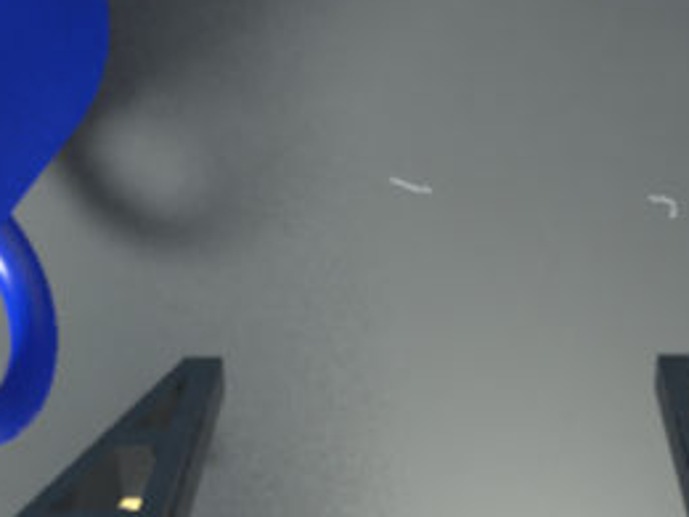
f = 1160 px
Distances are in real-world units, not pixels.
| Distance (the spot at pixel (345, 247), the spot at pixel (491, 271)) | 4 centimeters |
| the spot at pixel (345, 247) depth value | 29 centimeters |
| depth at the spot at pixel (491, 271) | 29 centimeters |
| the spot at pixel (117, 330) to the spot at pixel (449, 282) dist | 8 centimeters |
